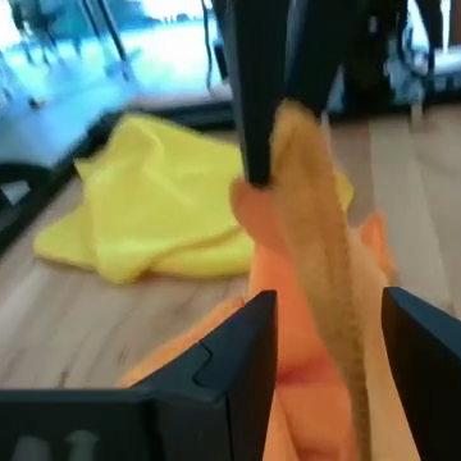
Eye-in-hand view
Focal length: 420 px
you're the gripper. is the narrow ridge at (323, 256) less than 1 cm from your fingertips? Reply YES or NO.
NO
